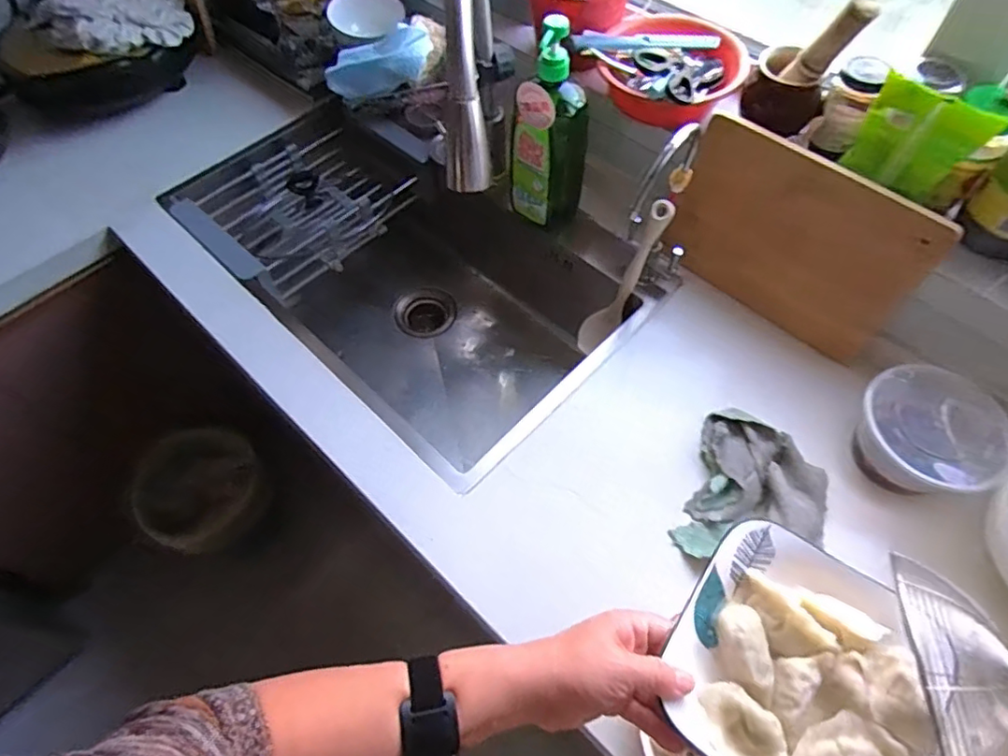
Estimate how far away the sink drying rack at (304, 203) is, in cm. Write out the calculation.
Endpoints: (217, 261), (388, 148)
Actual size ≈ 35.4 cm
Size in pixels = √((388 − 217)² + (261 − 148)²) = 205 px
Focal length ≈ 580 px
Distance from the camera = focal length × actual size / size in pixels = 580 × 35.4 / 205 = 100.2 cm
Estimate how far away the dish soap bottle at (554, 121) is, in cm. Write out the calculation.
Endpoints: (557, 13), (541, 226)
Actual size ≈ 28.3 cm
Size in pixels = √((557 − 541)² + (226 − 13)²) = 214 px
Distance from the camera = focal length × actual size / size in pixels = 580 × 28.3 / 214 = 76.7 cm
